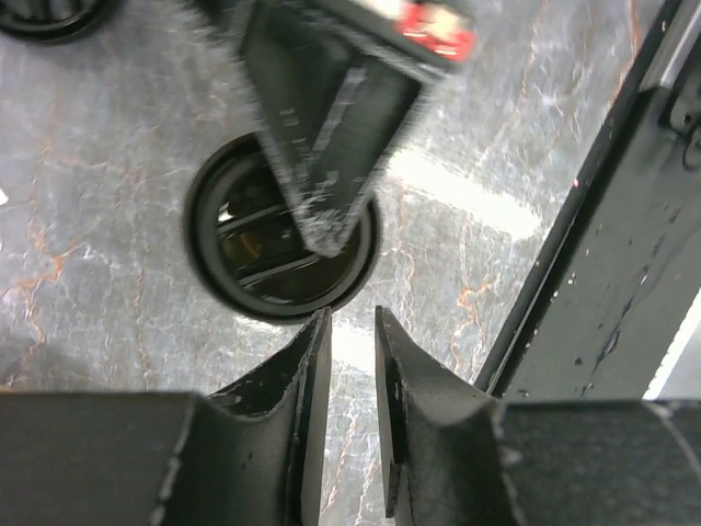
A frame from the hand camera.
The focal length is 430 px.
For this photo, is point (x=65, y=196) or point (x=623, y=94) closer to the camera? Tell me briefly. Point (x=65, y=196) and point (x=623, y=94) differ in depth, and the closer of them is point (x=65, y=196).
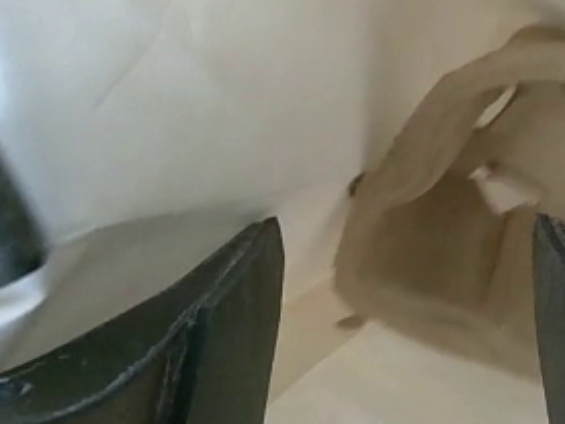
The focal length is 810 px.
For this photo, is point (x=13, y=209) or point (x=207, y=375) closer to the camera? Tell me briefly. Point (x=13, y=209) and point (x=207, y=375) differ in depth, and the closer of them is point (x=13, y=209).
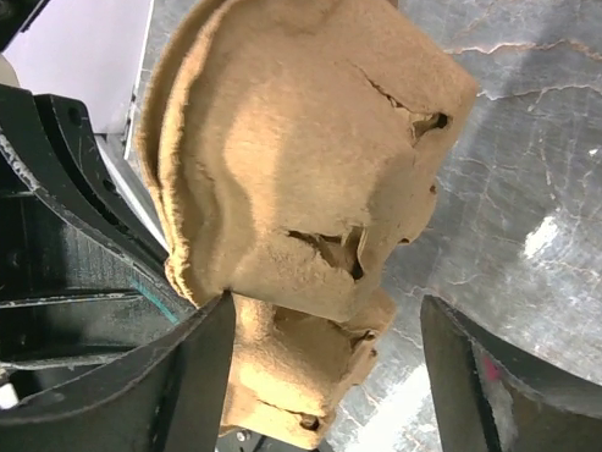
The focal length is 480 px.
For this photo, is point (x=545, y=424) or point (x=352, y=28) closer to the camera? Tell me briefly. Point (x=545, y=424) and point (x=352, y=28) differ in depth, and the closer of them is point (x=545, y=424).
